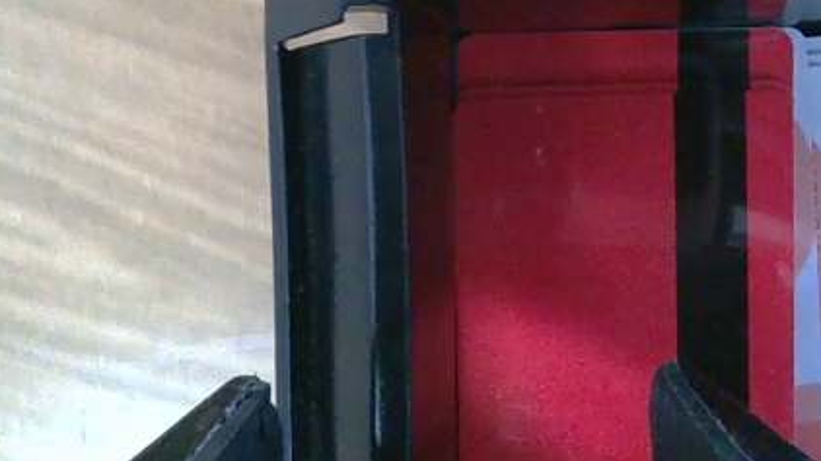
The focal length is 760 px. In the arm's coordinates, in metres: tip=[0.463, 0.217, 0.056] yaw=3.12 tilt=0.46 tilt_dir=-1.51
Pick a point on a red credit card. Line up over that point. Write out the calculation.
Red credit card: at (567, 308)
Going straight down, the gripper lands at: (471, 375)
Gap right in the image ≈ 0.015 m
Gap up in the image ≈ 0.009 m
Image right, in the arm's axes = (cos(yaw), sin(yaw)) = (cos(3.12), sin(3.12)) = (-1.000, 0.022)
Image up, in the arm's axes = (-sin(yaw), cos(yaw)) = (-0.022, -1.000)
Move = gap right × image right + gap up × image up = 0.015 × (-1.000, 0.022) + 0.009 × (-0.022, -1.000) = (-0.015, -0.009) m
Goal = tip + move = (0.463, 0.217) + (-0.015, -0.009) = (0.448, 0.208) m
Distance to move = √((-0.015)² + (-0.009)²) = 0.017 m
Already lined up (within 0.02 m)? 0.017 < 0.02, so yes
